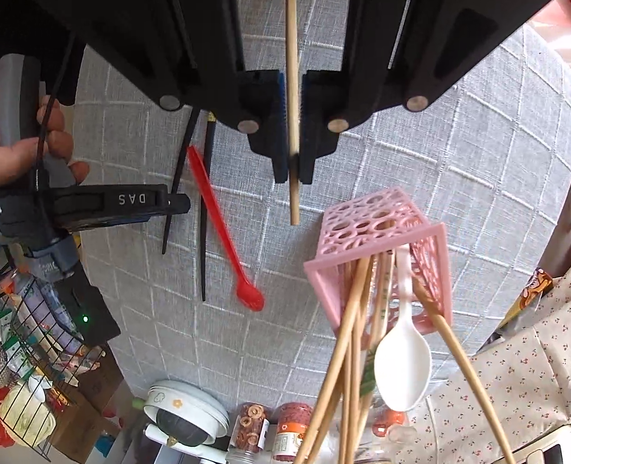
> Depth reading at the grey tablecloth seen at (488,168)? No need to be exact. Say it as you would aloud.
seventeen centimetres
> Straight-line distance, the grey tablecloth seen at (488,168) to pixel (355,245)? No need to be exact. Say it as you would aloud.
seventeen centimetres
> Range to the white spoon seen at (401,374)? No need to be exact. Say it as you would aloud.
twelve centimetres
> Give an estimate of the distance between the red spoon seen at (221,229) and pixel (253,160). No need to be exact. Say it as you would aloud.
seven centimetres
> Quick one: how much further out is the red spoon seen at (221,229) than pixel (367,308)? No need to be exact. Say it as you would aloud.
eight centimetres
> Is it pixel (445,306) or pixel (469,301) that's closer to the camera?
pixel (445,306)
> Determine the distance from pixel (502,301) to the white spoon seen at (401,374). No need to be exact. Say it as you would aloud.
twenty-two centimetres
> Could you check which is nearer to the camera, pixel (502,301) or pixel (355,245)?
pixel (355,245)
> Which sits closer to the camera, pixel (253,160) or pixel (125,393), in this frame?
pixel (253,160)
